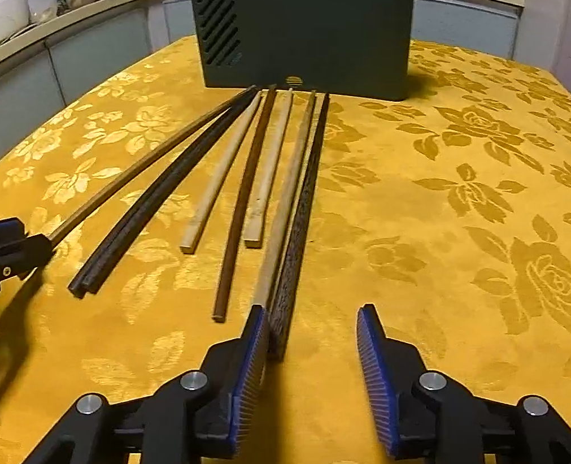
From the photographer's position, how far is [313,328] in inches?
5.52

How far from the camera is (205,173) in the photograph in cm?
22.5

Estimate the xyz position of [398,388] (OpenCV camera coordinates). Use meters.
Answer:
(0.027, 0.038, 0.076)

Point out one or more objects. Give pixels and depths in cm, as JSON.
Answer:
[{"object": "pale tan chopstick", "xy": [287, 190], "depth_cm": 20.3}, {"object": "speckled black chopstick", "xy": [301, 218], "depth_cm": 18.5}]

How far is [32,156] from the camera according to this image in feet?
0.928

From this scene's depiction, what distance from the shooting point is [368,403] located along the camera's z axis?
4.53 inches

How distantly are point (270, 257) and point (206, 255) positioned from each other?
0.034 metres

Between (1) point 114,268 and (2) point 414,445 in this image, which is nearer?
(2) point 414,445

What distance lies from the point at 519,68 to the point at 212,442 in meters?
0.589

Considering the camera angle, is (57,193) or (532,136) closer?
(57,193)

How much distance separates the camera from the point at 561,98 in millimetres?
320

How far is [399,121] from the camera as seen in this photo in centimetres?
26.4

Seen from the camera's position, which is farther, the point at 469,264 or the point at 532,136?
the point at 532,136

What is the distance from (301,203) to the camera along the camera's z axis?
19.3 cm

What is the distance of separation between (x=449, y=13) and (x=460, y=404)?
1024mm

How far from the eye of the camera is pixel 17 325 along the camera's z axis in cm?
14.4

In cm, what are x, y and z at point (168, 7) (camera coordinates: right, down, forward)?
(-40.6, -75.0, 94.4)

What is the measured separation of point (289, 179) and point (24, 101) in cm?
83.5
